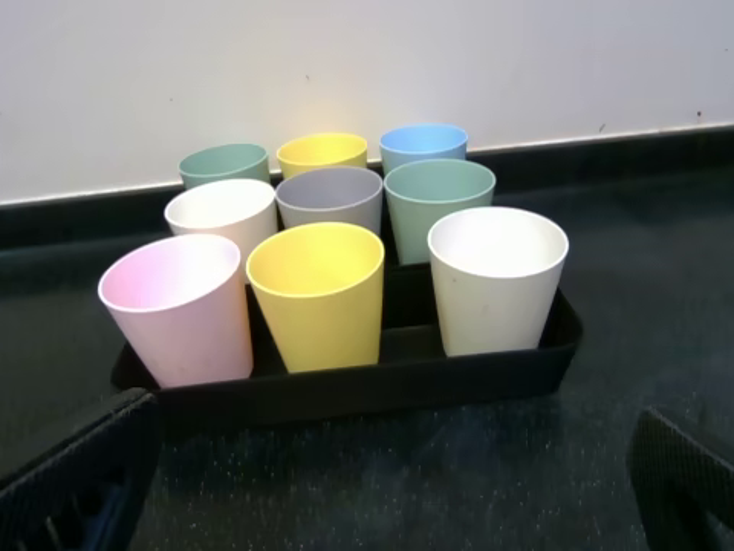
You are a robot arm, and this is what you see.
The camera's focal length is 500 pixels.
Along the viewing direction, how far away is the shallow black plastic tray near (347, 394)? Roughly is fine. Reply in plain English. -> The distance between the lens and the shallow black plastic tray near (347, 394) is 283 millimetres.
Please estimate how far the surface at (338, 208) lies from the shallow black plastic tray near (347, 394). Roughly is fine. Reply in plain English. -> The distance separating the surface at (338, 208) and the shallow black plastic tray near (347, 394) is roughly 130 millimetres.
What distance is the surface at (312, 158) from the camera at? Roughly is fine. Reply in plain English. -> The camera sees the surface at (312, 158) at a depth of 492 millimetres.
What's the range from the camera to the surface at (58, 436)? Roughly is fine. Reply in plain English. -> The distance from the camera to the surface at (58, 436) comes out to 76 millimetres.
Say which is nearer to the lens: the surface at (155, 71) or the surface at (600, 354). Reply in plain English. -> Depth-wise, of the surface at (155, 71) and the surface at (600, 354), the nearer is the surface at (600, 354).
